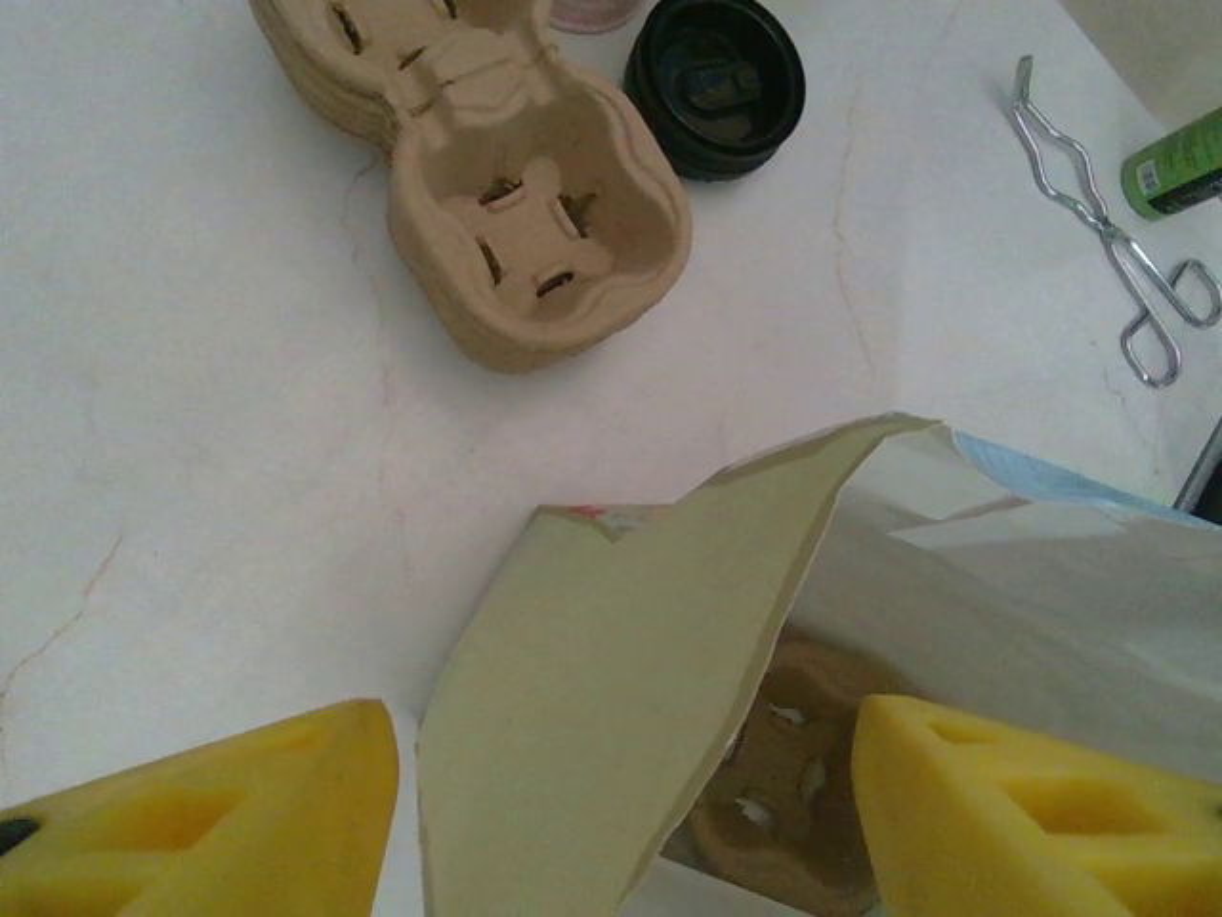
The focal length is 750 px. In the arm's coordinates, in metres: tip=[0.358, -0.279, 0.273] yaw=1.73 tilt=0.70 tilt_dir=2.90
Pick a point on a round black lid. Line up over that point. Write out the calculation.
Round black lid: pixel (716, 86)
Going straight down, the gripper lands at: (446, 638)
Offset right in the picture ~ 0.125 m
Offset up in the picture ~ 0.274 m
Picture right, in the arm's axes = (cos(yaw), sin(yaw)) = (cos(1.73), sin(1.73)) = (-0.159, 0.987)
Picture up, in the arm's axes = (-sin(yaw), cos(yaw)) = (-0.987, -0.159)
Move = offset right * picture right + offset up * picture up = 0.125 * (-0.159, 0.987) + 0.274 * (-0.987, -0.159) = (-0.290, 0.080) m
New position = tip + move = (0.358, -0.279) + (-0.290, 0.080) = (0.068, -0.199) m
Length of the move = sqrt((-0.290)**2 + 0.080**2) = 0.301 m
Lined up already (within 0.02 m)? 0.301 >= 0.02, so no
